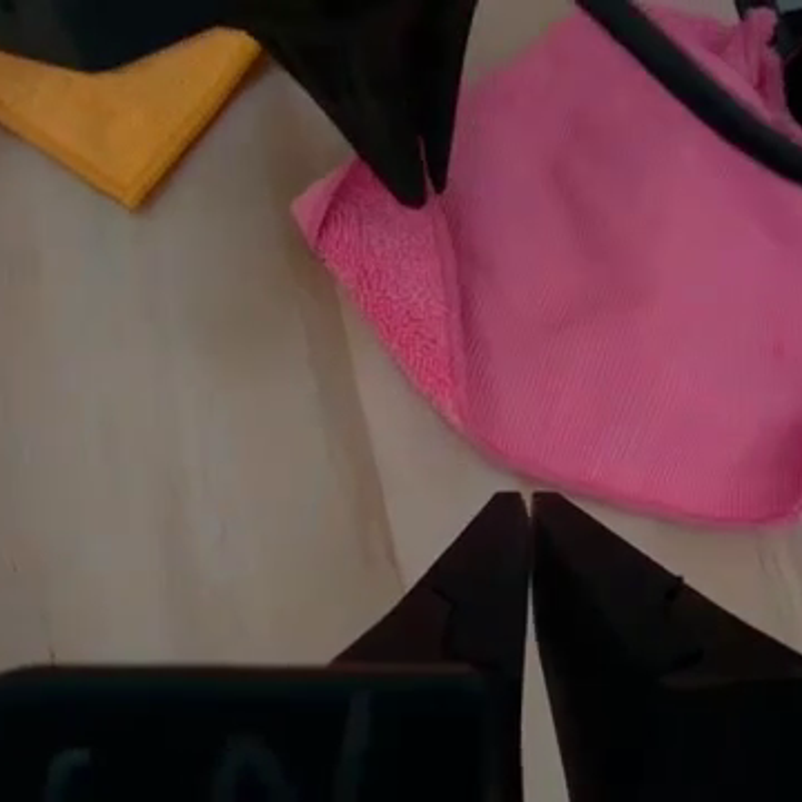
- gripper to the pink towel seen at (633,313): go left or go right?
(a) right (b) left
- a
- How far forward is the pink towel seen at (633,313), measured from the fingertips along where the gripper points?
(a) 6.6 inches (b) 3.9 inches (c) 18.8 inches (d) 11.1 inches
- a
